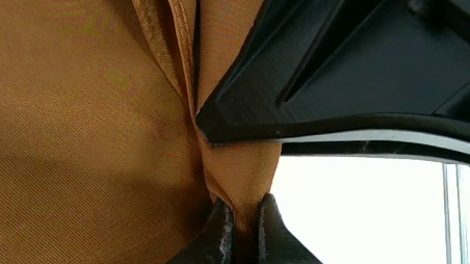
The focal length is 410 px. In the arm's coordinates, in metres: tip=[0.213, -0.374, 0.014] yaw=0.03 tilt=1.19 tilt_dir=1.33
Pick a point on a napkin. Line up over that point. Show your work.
Napkin: at (36, 110)
Spot straight below the gripper: (245, 204)
Offset right in the image ≈ -0.070 m
Offset up in the image ≈ 0.025 m
Image right, in the arm's axes = (cos(yaw), sin(yaw)) = (cos(0.03), sin(0.03)) = (1.000, 0.030)
Image up, in the arm's axes = (-sin(yaw), cos(yaw)) = (-0.030, 1.000)
Move = offset right × image right + offset up × image up = -0.070 × (1.000, 0.030) + 0.025 × (-0.030, 1.000) = (-0.071, 0.023) m
Target = tip + move = (0.213, -0.374) + (-0.071, 0.023) = (0.142, -0.351) m
Distance to move = √((-0.071)² + 0.023²) = 0.075 m
Lined up before the move (within 0.02 m)? 0.075 ≥ 0.02, so no
